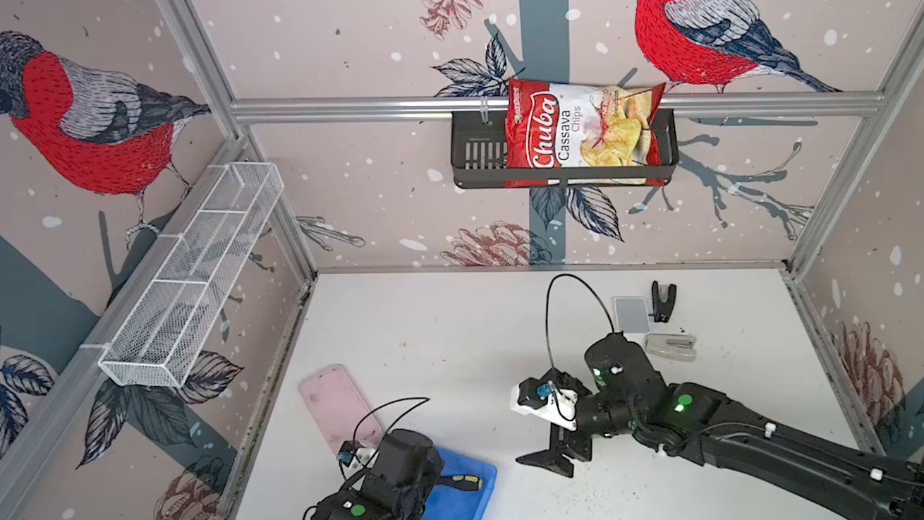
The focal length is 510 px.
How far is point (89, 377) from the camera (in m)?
0.62
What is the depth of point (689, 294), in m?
1.19
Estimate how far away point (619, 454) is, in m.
0.93
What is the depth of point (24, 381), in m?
0.58
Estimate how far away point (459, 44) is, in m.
0.89
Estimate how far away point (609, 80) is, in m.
0.94
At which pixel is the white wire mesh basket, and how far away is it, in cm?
(194, 265), 80.9 cm
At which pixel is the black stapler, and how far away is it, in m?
(661, 310), 1.122 m
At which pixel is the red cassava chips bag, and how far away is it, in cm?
(551, 124), 89.2 cm
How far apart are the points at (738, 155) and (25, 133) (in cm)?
112.1
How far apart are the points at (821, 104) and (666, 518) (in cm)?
79.3
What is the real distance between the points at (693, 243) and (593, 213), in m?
0.26
